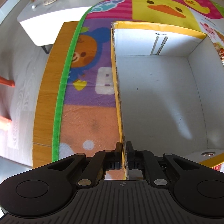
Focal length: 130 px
[request] Can you tell how far the spot at <148, 65> is from the camera? Reply in plain English.
[reply] Estimated at 189 millimetres.
[request] Range to the spot at <113, 105>? Reply in plain English.
[reply] Depth: 194 millimetres.
[request] Can you tell how far the spot at <85, 132> is from the camera? Reply in plain English.
[reply] The camera is 187 millimetres from the spot at <85, 132>.
[request] From the camera, how far is the spot at <115, 157>? Reply in plain English.
[reply] I'd estimate 102 millimetres.
[request] Guess how far the spot at <103, 124> is from the lens. Reply in plain English.
[reply] Roughly 189 millimetres from the viewpoint.
[request] Give an estimate of the distance between the spot at <115, 157> and the spot at <177, 85>. Reply in plain English.
[reply] Straight line: 157 millimetres.
